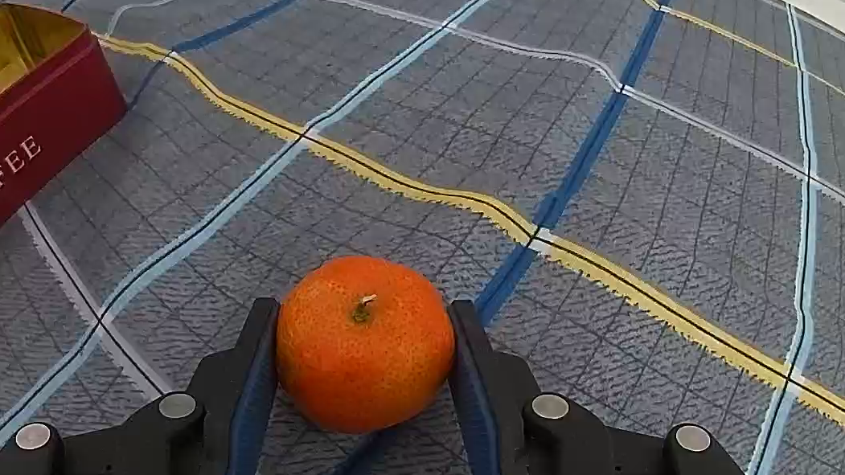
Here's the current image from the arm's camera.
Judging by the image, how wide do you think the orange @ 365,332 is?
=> 0.037 m
